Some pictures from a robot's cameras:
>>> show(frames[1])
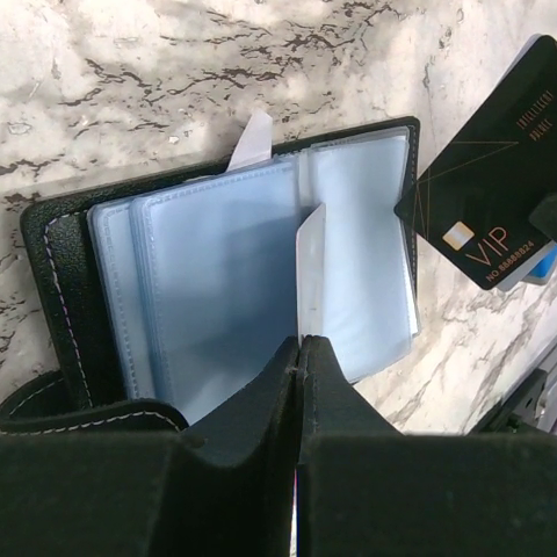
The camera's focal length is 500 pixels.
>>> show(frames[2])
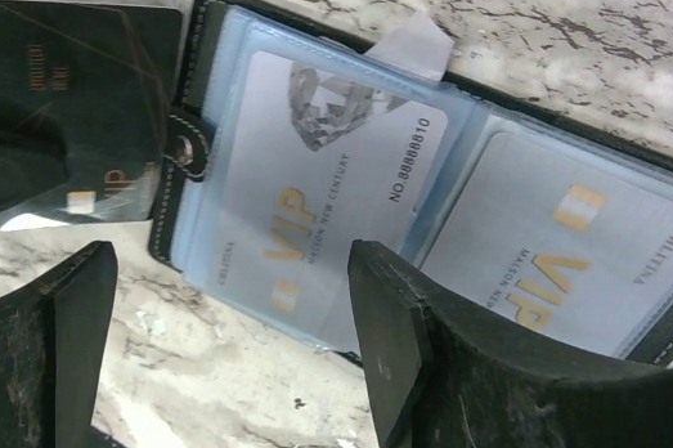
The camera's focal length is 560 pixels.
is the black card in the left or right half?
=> Left
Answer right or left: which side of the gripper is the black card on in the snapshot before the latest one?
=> Right
